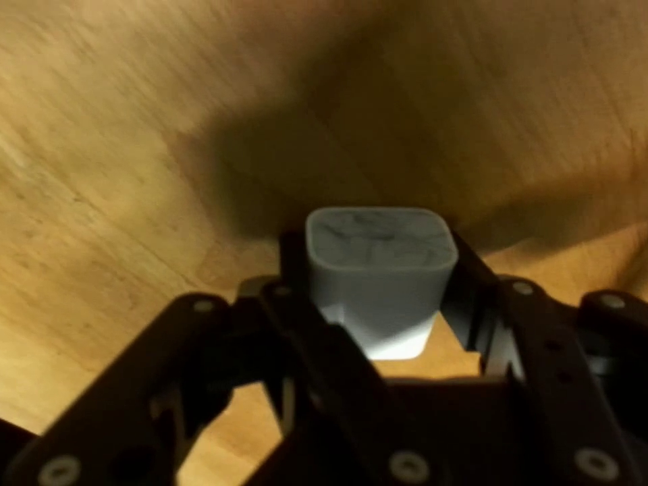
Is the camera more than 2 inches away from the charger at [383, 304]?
yes
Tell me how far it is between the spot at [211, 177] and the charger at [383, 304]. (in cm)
That's roughly 6.3 centimetres.
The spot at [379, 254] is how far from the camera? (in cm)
Its depth is about 13.7 centimetres.
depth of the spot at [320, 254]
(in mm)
About 136 millimetres from the camera.
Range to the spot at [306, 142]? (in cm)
Close to 13.9 centimetres.
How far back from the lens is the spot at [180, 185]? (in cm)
The depth is 14.8 centimetres.
